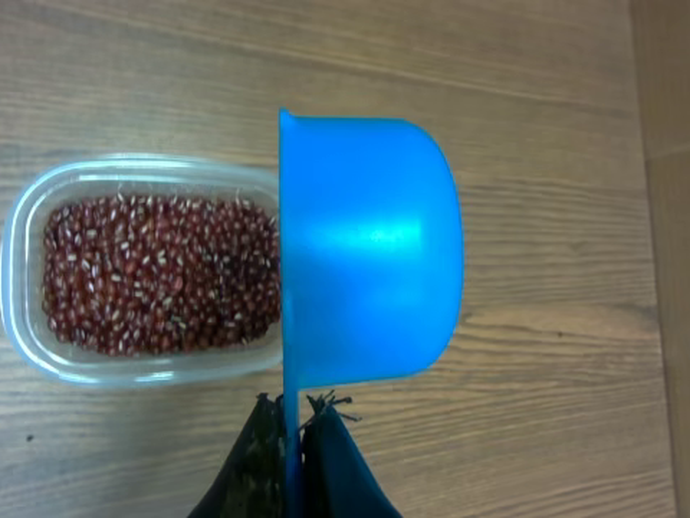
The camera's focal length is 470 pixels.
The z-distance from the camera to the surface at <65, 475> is 27 cm.
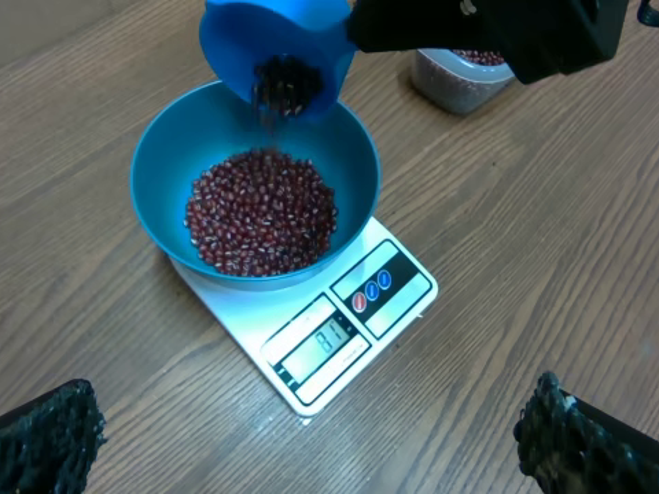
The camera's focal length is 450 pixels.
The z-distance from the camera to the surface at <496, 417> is 34 cm.
